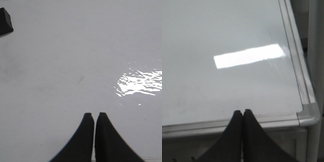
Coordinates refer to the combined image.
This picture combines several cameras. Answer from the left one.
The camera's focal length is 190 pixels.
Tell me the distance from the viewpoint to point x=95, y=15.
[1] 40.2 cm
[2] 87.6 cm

1

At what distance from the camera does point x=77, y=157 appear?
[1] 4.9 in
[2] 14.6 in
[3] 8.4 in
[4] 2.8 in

4

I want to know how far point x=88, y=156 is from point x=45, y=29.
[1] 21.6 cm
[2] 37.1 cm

2

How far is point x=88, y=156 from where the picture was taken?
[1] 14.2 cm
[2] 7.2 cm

2

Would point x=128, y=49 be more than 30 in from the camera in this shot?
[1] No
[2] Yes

1

